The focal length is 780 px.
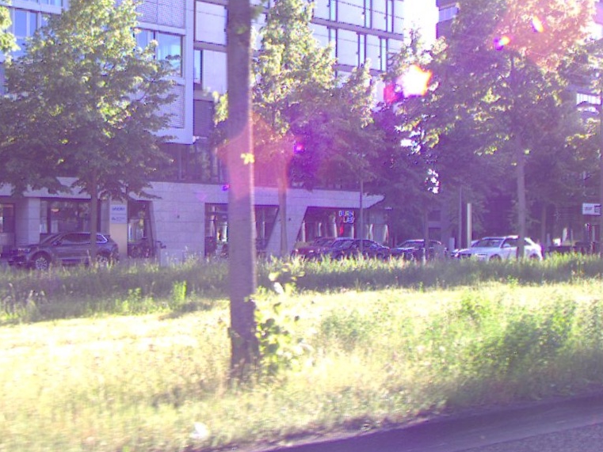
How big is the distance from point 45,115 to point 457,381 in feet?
82.7

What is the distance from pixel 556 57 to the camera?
2688 cm

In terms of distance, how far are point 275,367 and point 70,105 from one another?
23435 mm

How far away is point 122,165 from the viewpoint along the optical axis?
100 ft

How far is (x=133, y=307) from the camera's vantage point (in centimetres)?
1181

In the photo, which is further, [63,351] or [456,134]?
[456,134]

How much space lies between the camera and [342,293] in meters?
15.3

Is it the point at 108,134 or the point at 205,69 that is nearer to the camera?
the point at 108,134

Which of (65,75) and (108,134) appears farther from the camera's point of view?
(108,134)

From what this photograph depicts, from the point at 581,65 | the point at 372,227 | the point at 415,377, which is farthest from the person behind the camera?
the point at 372,227

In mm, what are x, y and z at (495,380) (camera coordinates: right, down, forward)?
(1560, 1231, 6929)

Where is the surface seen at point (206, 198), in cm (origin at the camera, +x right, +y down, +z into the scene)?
(-614, -170, 5013)

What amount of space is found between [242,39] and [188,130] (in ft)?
133

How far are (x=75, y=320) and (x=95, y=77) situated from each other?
1978cm

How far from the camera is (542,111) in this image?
94.5ft

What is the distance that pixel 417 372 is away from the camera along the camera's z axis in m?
6.83

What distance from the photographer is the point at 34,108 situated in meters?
27.9

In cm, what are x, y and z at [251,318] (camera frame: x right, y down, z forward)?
(-42, 72, 640)

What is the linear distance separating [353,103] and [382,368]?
28941 millimetres

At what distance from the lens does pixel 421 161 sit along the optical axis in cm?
4153

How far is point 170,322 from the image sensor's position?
10417 millimetres

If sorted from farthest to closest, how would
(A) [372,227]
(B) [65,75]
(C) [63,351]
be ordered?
(A) [372,227] > (B) [65,75] > (C) [63,351]

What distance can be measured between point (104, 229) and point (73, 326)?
35.7m
